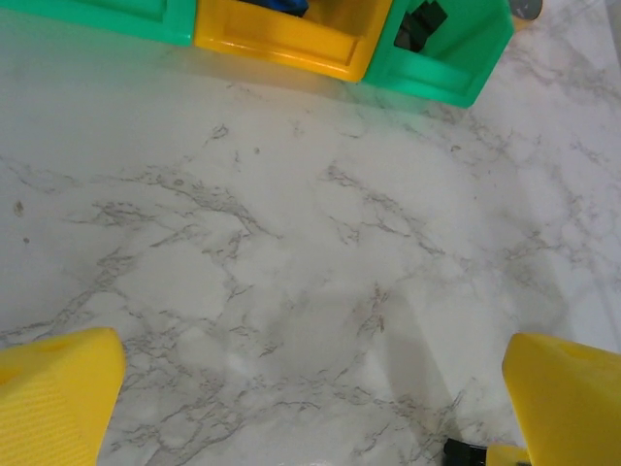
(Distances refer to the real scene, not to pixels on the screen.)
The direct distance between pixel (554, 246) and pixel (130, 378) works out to 415 mm.
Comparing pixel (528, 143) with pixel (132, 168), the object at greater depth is pixel (528, 143).
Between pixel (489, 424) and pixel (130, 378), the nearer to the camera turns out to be pixel (130, 378).
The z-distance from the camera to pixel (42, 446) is 70 mm.
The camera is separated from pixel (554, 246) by 402 mm.
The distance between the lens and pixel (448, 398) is 287 mm.
